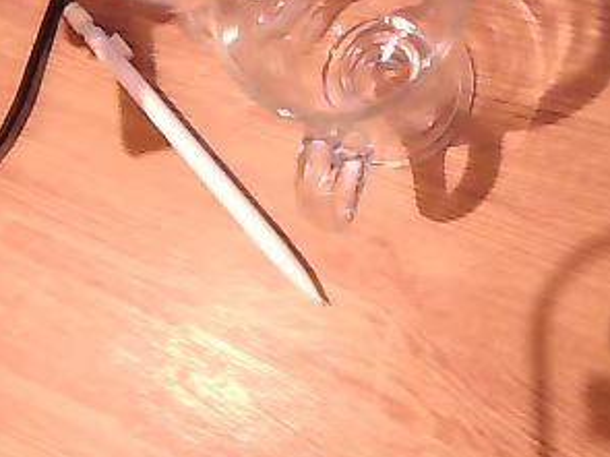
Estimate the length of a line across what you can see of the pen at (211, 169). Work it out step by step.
Physical span ≈ 15.1 cm
Opposite edges: (71, 3), (323, 301)
Span in the image = sqrt((323 - 71)^2 + (301 - 3)^2) = 390 px
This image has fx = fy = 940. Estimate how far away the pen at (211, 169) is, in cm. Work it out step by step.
Depth = focal length * physical span / span in the image = 940 * 15.1 / 390 = 36.4 cm
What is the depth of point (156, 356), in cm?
35.9
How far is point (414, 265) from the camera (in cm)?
32.9
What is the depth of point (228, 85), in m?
0.350
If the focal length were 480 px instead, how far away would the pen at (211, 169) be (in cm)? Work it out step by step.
Depth = focal length * physical span / span in the image = 480 * 15.1 / 390 = 18.6 cm
